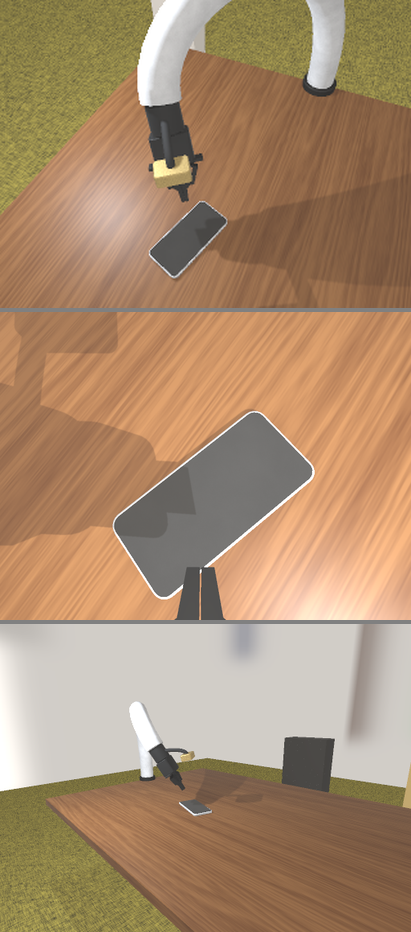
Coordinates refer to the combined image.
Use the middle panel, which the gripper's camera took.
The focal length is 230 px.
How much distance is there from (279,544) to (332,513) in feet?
0.16

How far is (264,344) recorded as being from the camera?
0.725ft

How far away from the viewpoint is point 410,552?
0.17 meters

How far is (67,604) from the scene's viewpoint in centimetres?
18.3

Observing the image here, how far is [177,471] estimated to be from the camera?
191 millimetres

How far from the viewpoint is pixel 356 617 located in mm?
163

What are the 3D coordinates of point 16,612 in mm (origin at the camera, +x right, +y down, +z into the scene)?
(-153, 118, 185)

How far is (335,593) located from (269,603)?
5.0cm

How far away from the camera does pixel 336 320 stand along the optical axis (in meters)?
0.22

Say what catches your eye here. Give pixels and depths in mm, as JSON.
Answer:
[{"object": "phone", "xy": [210, 501], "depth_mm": 183}]

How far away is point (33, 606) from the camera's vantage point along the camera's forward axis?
18.5 cm

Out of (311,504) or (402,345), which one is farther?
(402,345)

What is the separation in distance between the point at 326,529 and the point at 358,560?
0.03 metres

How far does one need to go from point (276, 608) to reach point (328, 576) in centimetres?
4.5

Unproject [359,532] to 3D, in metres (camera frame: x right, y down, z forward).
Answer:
(0.118, 0.051, 0.176)

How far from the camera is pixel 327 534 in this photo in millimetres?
178

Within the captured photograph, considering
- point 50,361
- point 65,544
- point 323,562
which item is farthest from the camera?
point 50,361

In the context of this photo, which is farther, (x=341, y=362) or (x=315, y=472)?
(x=341, y=362)
